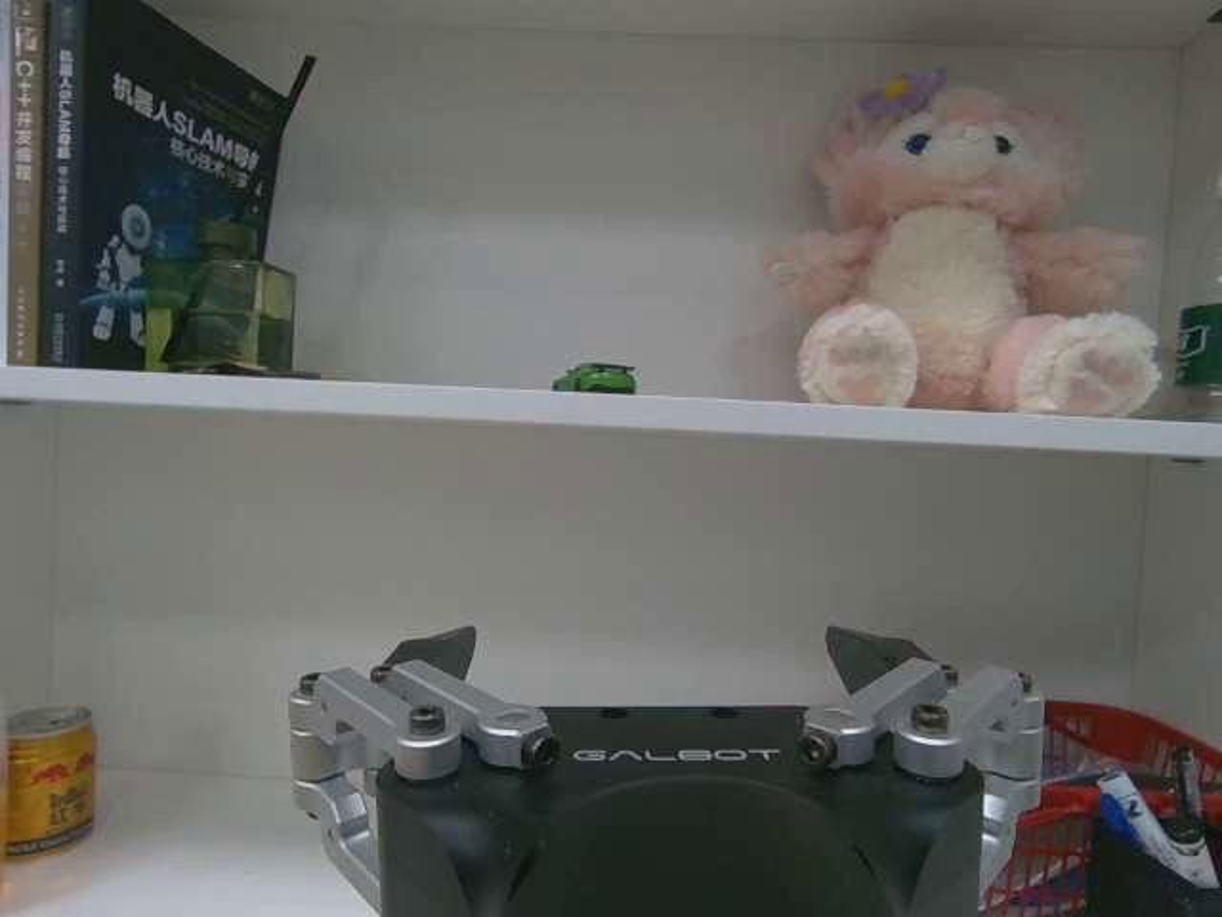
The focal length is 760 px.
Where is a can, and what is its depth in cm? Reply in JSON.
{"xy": [48, 776], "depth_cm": 53.5}
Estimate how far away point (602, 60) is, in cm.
63.5
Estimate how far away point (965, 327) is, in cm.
48.8
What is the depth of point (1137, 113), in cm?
62.1
